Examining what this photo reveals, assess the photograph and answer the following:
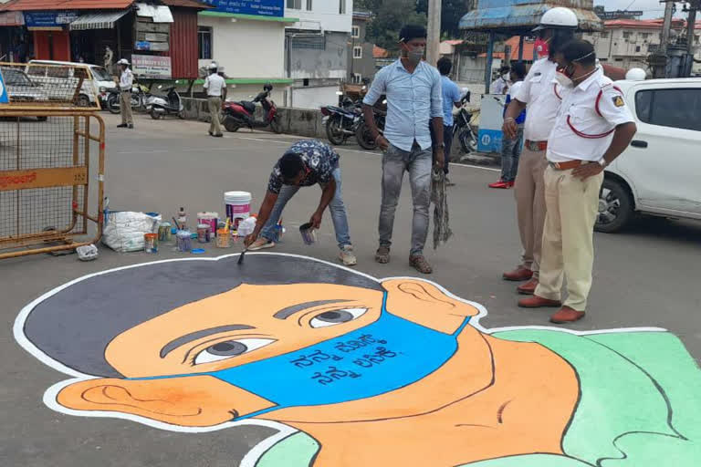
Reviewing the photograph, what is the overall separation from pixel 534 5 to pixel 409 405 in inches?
484

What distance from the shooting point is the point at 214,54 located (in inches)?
1286

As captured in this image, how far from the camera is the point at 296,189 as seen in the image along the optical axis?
246 inches

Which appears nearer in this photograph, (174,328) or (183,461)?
(183,461)

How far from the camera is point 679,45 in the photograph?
33594mm

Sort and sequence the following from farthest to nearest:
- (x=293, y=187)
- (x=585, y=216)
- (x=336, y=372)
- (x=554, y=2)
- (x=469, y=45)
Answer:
(x=469, y=45) → (x=554, y=2) → (x=293, y=187) → (x=585, y=216) → (x=336, y=372)

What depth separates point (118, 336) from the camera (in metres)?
4.43

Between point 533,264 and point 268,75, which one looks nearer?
point 533,264

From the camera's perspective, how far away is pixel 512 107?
228 inches

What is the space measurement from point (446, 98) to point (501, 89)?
340 centimetres

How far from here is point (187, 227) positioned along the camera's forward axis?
24.4 ft

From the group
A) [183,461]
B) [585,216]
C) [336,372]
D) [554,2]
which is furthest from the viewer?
[554,2]

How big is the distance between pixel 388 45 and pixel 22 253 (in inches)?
3003

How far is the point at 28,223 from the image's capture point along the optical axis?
6.98m

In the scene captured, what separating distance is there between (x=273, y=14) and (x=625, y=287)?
31489 millimetres

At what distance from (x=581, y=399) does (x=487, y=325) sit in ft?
3.83

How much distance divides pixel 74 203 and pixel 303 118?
1211 cm

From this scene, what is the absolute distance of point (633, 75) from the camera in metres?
11.0

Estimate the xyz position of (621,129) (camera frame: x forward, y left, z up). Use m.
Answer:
(4.55, -1.80, 0.69)

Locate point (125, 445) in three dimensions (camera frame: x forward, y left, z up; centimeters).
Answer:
(310, 102, -96)

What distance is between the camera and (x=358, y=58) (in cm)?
6138

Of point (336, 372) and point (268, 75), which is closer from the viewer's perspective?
point (336, 372)

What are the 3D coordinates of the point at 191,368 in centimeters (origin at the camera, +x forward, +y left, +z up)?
(395, 92, -78)
